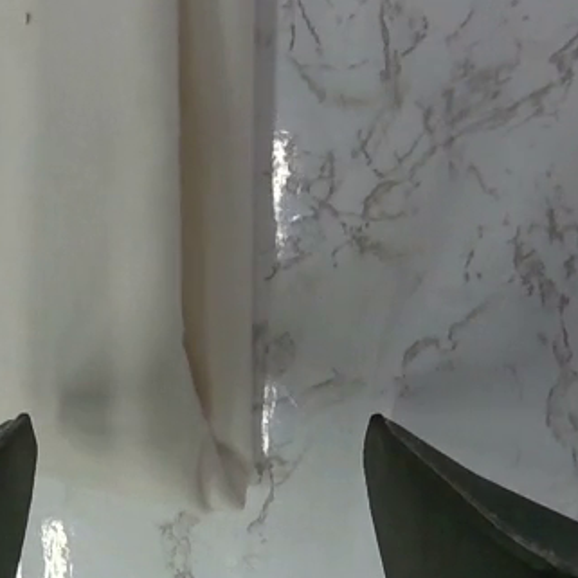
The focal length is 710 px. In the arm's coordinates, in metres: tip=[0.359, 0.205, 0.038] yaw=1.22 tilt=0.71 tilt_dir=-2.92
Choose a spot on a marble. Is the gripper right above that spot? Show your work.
Marble: pixel (521, 220)
Spot straight below the gripper: (240, 401)
Offset right in the picture ≈ 0.057 m
Offset up in the picture ≈ 0.045 m
Picture right, in the arm's axes = (cos(yaw), sin(yaw)) = (cos(1.22), sin(1.22)) = (0.344, 0.939)
Picture up, in the arm's axes = (-sin(yaw), cos(yaw)) = (-0.939, 0.344)
Move = offset right × picture right + offset up × picture up = 0.057 × (0.344, 0.939) + 0.045 × (-0.939, 0.344) = (-0.023, 0.069) m
Goal = tip + move = (0.359, 0.205) + (-0.023, 0.069) = (0.336, 0.274) m
Distance to move = √((-0.023)² + 0.069²) = 0.073 m
Lined up (within 0.02 m)? 0.073 ≥ 0.02, so no
